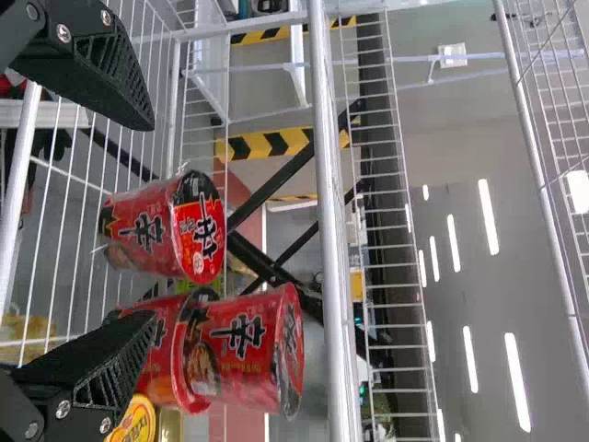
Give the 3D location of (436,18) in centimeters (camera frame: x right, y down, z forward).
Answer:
(66.9, -97.2, 174.2)

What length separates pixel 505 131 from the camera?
5.395ft

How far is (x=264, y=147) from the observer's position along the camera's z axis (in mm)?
1745

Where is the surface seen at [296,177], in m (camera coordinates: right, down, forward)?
(-0.010, -0.235, 2.050)

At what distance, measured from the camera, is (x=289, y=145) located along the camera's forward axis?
5.657 feet

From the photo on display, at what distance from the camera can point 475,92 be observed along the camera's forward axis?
5.240ft

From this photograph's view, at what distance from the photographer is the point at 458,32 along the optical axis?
1697 millimetres

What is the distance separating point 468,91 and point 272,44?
100.2 centimetres

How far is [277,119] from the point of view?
69.53 inches

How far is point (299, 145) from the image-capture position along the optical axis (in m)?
1.718

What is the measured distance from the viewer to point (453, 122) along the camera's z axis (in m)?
1.580

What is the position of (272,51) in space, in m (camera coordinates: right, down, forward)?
(-0.134, -0.877, 1.884)

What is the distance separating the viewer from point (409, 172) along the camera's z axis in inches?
79.37
